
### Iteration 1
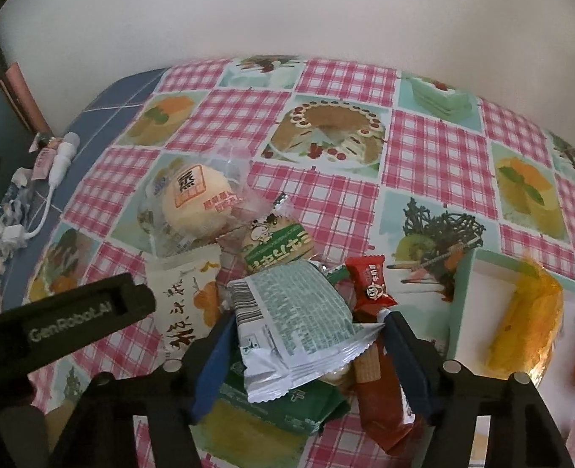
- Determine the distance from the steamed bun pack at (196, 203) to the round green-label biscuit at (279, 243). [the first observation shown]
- 2.5 inches

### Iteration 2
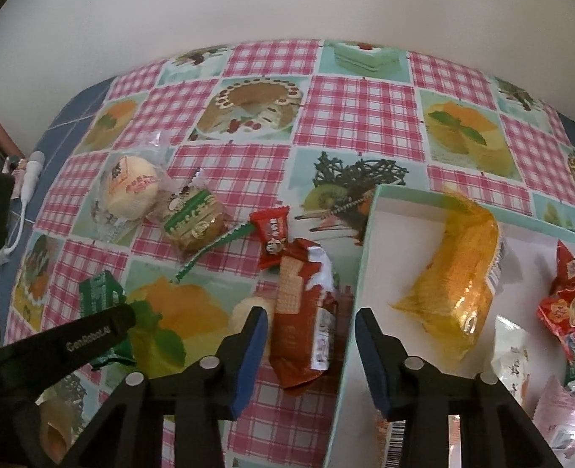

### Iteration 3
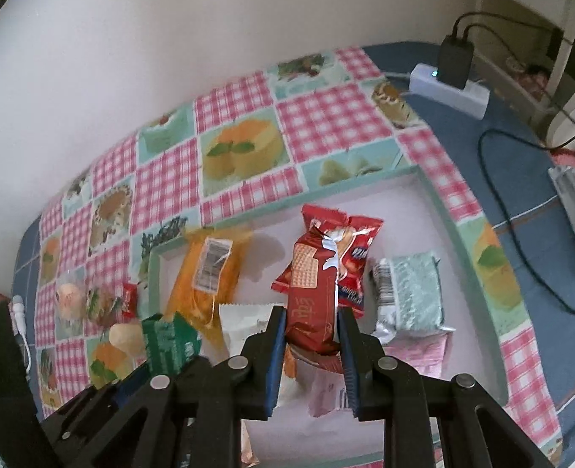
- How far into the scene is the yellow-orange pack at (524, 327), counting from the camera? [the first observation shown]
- 4.0 inches
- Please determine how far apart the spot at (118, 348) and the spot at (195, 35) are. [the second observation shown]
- 18.4 inches
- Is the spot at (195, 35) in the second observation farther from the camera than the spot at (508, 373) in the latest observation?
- yes
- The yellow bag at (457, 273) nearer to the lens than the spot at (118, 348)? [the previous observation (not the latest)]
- yes
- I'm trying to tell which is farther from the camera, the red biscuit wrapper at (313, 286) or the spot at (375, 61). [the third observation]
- the spot at (375, 61)
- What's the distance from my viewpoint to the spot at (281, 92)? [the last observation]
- 13.3 inches
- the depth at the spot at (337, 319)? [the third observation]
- 4.3 inches
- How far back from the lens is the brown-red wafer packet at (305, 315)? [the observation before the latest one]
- 4.7 inches
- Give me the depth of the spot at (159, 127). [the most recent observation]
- 14.7 inches
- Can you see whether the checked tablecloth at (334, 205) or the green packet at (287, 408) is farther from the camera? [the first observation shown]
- the checked tablecloth
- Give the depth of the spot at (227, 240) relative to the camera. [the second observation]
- 7.1 inches
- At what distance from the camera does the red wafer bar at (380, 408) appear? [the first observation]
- 3.9 inches
